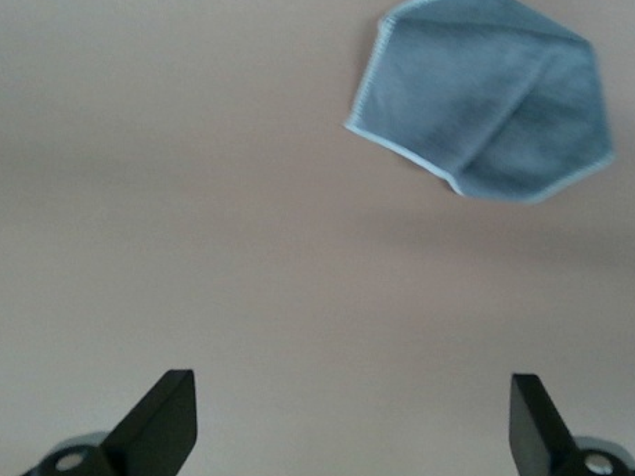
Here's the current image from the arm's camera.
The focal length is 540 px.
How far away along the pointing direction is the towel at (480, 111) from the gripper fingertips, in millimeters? roughly 274mm
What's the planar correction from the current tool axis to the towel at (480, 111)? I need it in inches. right: 3.3in, up: 3.6in
